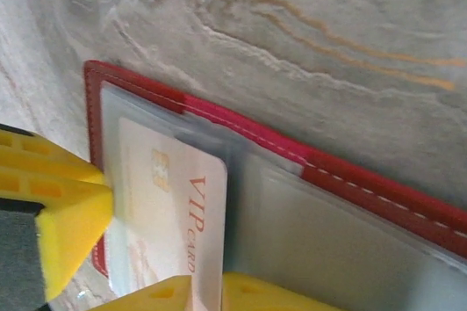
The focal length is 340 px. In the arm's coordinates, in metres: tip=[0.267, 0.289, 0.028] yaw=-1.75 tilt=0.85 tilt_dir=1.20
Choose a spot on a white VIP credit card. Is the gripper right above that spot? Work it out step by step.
White VIP credit card: pixel (176, 203)
Where the gripper would land: (212, 285)
Error right in the image: about -0.018 m
Error up in the image: about 0.019 m
Image right, in the arm's axes = (cos(yaw), sin(yaw)) = (cos(-1.75), sin(-1.75)) = (-0.178, -0.984)
Image up, in the arm's axes = (-sin(yaw), cos(yaw)) = (0.984, -0.178)
Move = error right * image right + error up * image up = -0.018 * (-0.178, -0.984) + 0.019 * (0.984, -0.178) = (0.022, 0.014) m
Goal = tip + move = (0.267, 0.289) + (0.022, 0.014) = (0.289, 0.303) m
Length of the move = sqrt(0.022^2 + 0.014^2) = 0.026 m
Lined up (within 0.02 m)? 0.026 >= 0.02, so no
